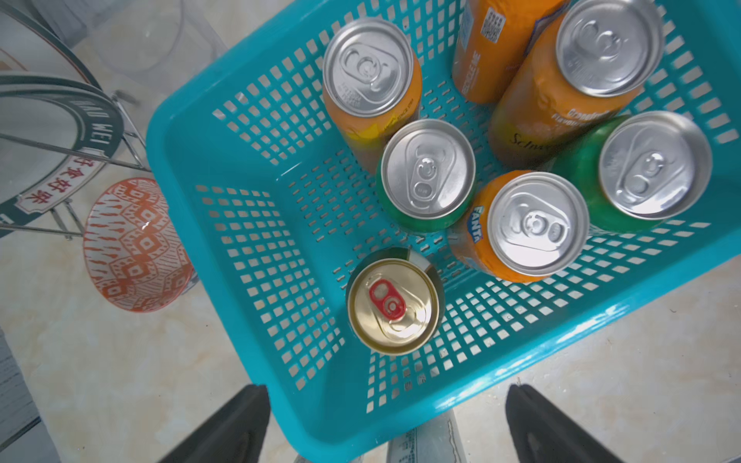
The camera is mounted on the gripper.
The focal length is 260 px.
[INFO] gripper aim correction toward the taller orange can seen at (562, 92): Right: 10.3 cm; up: 9.4 cm
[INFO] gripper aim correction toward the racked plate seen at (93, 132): Left: 25.5 cm; up: 6.8 cm
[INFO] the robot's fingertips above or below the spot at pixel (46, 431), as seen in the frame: Above
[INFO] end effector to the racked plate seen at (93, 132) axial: 18.7 cm
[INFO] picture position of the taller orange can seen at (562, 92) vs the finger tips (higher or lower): Higher
